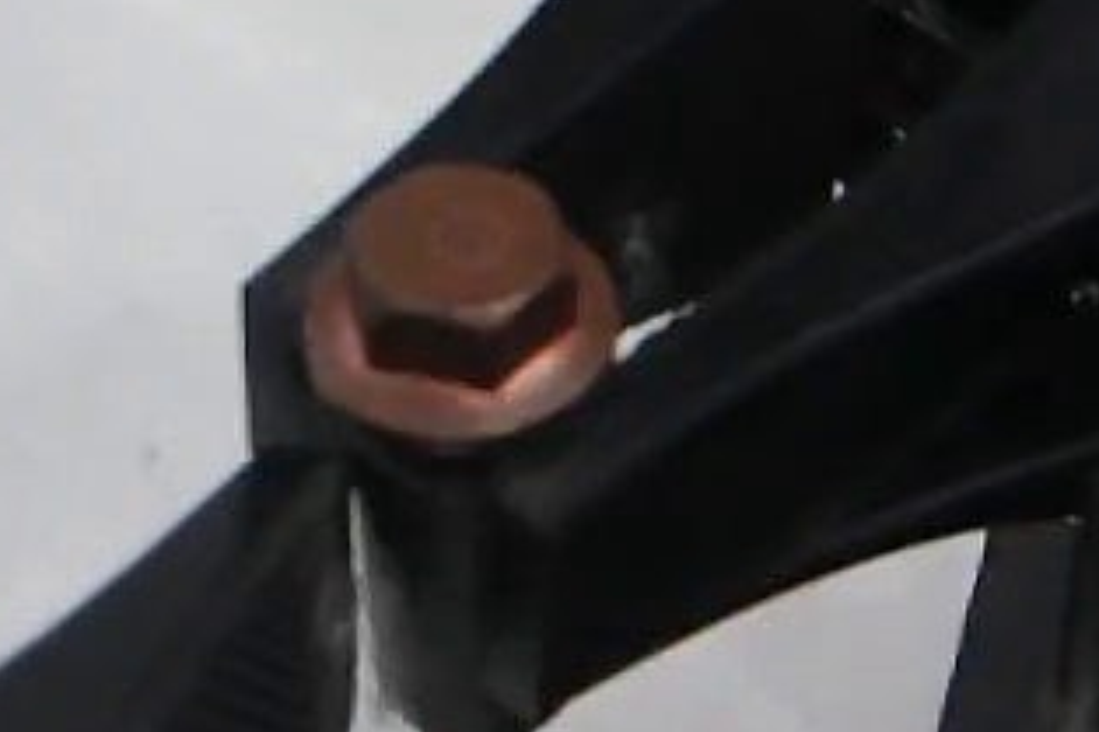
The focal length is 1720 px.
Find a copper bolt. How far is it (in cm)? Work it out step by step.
Location: (460, 320)
Endpoints: (309, 304), (617, 304)
Size in pixels = 617 - 309 = 308 px
Actual size ≈ 2.0 cm
Depth = focal length * actual size / size in pixels = 1720 * 2.0 / 308 = 11.2 cm
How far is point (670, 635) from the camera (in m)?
0.124
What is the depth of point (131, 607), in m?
0.093
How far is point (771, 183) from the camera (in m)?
0.160
